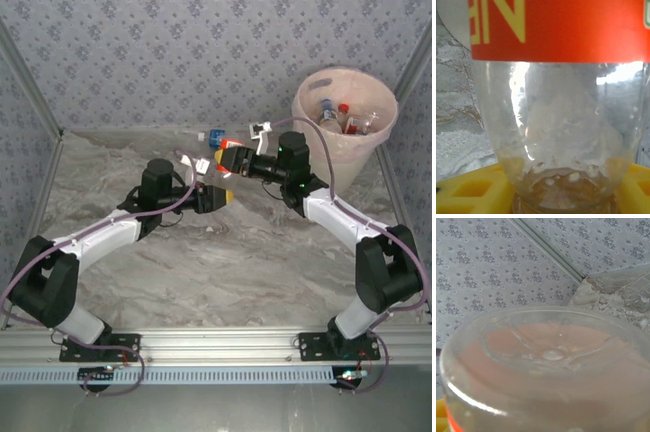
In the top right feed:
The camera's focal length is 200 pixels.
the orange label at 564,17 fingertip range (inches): 2.8
